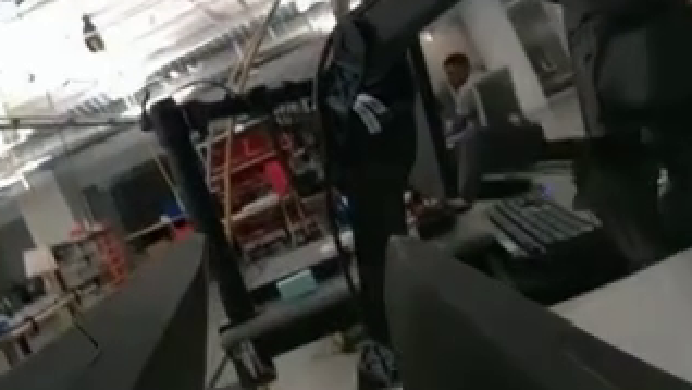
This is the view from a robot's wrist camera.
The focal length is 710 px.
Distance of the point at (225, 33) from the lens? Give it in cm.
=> 528.4 centimeters
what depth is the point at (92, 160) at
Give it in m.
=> 4.939 meters
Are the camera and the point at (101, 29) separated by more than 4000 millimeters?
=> yes
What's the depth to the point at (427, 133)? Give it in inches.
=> 39.8 inches
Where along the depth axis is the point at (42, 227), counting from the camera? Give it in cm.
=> 477.5 centimeters
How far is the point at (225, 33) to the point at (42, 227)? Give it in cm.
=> 198.6 centimeters
